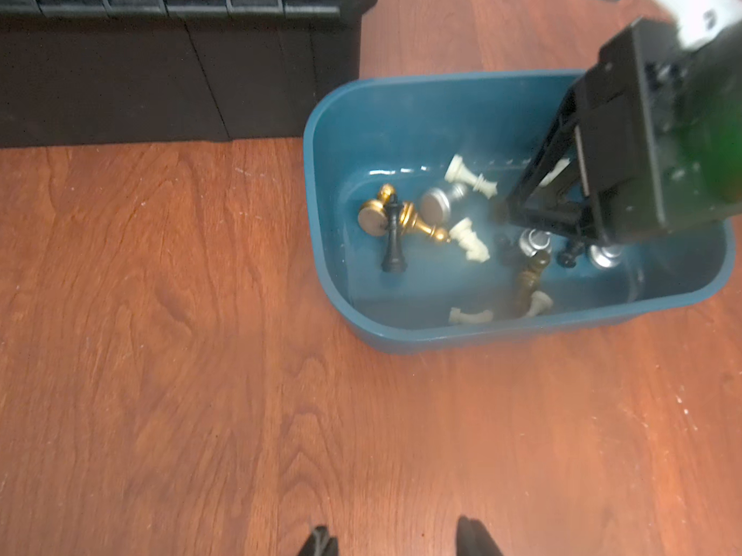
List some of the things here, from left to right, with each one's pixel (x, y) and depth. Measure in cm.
1. black chess piece: [394, 261]; 24.8 cm
2. blue plastic bin: [404, 133]; 26.1 cm
3. white chess piece: [456, 172]; 27.9 cm
4. white chess piece: [462, 232]; 26.2 cm
5. gold chess piece: [527, 281]; 25.4 cm
6. white chess piece: [541, 303]; 24.8 cm
7. black chess piece: [567, 258]; 26.8 cm

